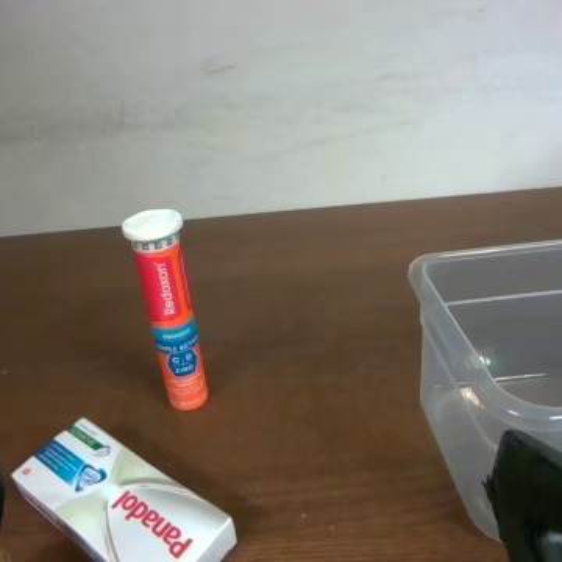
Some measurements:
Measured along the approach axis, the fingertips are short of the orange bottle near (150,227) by 19.3 centimeters.
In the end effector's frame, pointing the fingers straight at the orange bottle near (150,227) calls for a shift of 5.4 centimeters to the left and 2.3 centimeters down.
